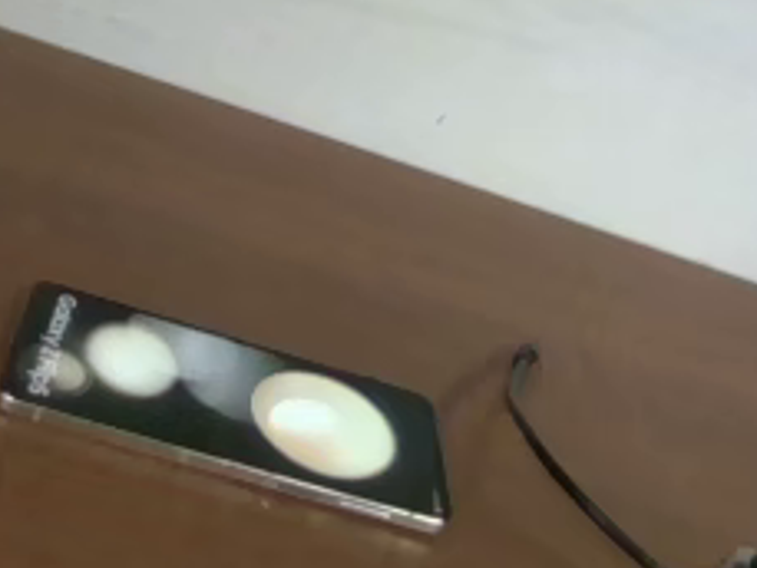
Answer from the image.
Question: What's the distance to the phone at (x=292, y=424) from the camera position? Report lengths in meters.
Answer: About 0.393 meters

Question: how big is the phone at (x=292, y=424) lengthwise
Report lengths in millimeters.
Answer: About 163 millimeters

